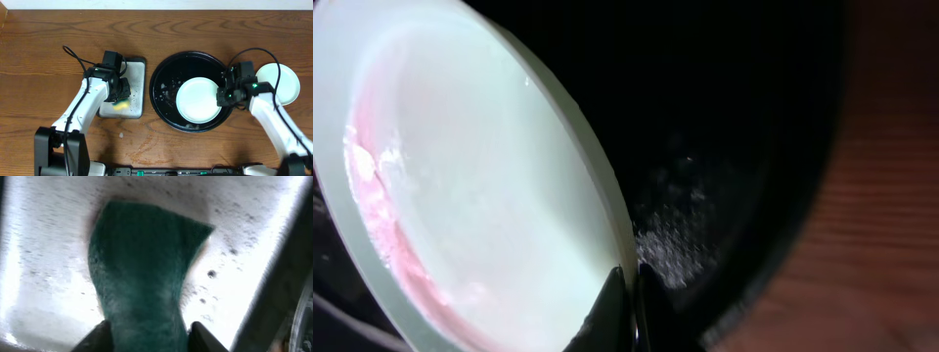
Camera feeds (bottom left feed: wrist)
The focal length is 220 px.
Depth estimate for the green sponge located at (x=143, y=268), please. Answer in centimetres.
Approximately 11.2 cm.
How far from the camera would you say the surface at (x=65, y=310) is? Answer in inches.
Approximately 5.9 in.
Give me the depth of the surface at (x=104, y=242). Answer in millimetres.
Approximately 121 mm.
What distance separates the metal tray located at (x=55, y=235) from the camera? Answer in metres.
Approximately 0.132 m.
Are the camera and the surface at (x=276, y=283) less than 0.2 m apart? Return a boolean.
True
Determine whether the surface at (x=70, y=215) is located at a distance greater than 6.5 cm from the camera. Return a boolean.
True
